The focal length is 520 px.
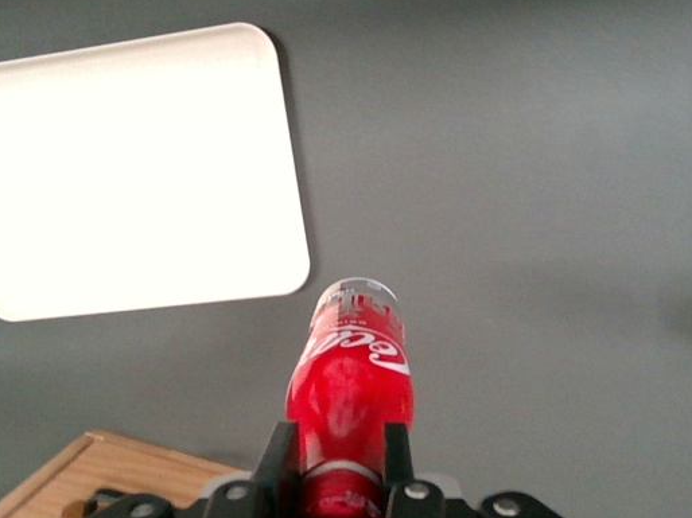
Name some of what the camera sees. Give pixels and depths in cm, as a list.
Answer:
- bottle [350, 381]: 18.7 cm

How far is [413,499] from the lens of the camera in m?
0.103

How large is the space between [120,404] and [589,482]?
1.788 ft

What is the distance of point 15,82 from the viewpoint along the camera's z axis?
53.6cm

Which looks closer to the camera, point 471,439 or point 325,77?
point 325,77

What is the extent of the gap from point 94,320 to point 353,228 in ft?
1.021

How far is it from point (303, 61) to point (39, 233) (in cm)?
33.9

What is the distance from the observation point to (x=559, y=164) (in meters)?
0.495

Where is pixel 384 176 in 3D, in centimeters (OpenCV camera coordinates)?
(3.8, -8.1, 51.6)

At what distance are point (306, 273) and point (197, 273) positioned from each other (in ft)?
0.388

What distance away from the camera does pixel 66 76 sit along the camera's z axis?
0.528 m

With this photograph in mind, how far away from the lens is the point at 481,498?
58.3 cm

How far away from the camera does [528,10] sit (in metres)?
0.468

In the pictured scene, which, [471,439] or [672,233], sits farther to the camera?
[471,439]

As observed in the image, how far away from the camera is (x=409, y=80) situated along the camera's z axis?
49.3cm

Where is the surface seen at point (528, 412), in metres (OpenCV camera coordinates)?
(0.200, 0.168, 0.554)

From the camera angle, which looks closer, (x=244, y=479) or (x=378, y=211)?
(x=244, y=479)

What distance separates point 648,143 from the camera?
0.481m
